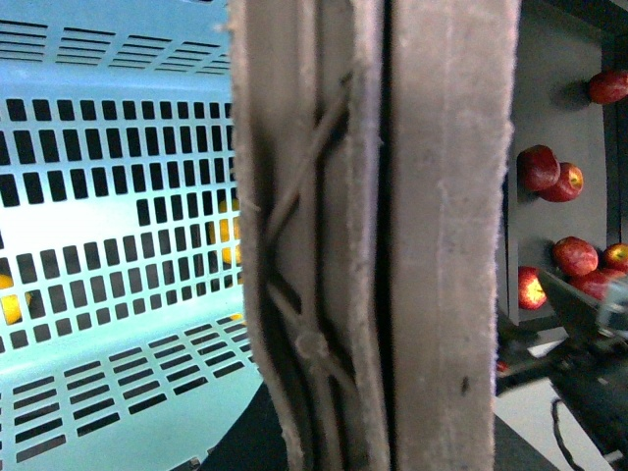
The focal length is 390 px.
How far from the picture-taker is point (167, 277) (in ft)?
1.104

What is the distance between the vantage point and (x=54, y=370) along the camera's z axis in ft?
0.959

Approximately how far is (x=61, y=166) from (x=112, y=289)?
4.02 inches

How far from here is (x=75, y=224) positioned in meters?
0.286

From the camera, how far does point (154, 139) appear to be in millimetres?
306

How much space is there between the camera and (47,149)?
0.267m

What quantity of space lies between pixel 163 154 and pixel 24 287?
13.8cm

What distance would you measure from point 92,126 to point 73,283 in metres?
0.119

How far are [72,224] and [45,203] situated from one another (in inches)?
0.86

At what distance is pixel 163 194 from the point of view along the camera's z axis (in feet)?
1.044

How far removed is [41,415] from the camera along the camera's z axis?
25.3 centimetres

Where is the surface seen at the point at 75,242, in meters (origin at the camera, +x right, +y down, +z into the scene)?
(-0.177, 0.001, 0.289)

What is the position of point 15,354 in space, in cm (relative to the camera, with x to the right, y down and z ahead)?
(-21.9, 8.3, 28.5)

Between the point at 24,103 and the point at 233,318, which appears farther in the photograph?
the point at 233,318

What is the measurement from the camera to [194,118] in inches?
12.50

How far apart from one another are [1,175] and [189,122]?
132 millimetres

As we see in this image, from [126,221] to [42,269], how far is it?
6.6cm

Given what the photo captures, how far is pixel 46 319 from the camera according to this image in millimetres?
290

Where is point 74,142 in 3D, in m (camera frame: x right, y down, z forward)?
(-0.170, -0.070, 0.275)
